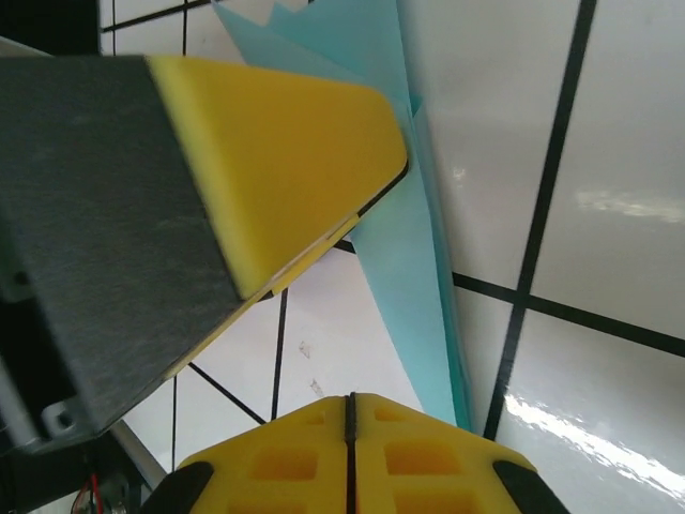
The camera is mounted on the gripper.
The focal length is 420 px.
Q1. Is the gripper going to be short of the turquoise paper at pixel (340, 40) even after moving 0.2 metres in the direction it points?
A1. no

Q2. vertical offset, wrist-cam image, gripper line to the turquoise paper at pixel (340, 40)
Tell me briefly.
A2. Shift 0.076 metres up to line up.

Q3. The turquoise paper at pixel (340, 40), left or right of the fingertips, and how much? Tell me briefly.
A3. Something like 0.003 metres left.

